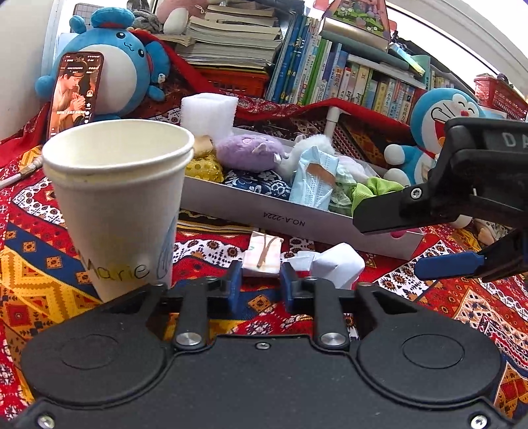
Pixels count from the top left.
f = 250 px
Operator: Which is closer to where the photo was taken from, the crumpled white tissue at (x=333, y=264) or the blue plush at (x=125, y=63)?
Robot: crumpled white tissue
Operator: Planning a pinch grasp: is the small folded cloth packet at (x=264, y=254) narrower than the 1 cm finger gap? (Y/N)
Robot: N
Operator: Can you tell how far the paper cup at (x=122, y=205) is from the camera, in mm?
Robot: 81
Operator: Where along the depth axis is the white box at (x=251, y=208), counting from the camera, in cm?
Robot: 21.3
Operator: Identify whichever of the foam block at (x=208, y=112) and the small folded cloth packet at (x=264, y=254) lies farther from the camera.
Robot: foam block
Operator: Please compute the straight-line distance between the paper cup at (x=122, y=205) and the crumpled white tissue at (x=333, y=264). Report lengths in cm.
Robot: 12.9
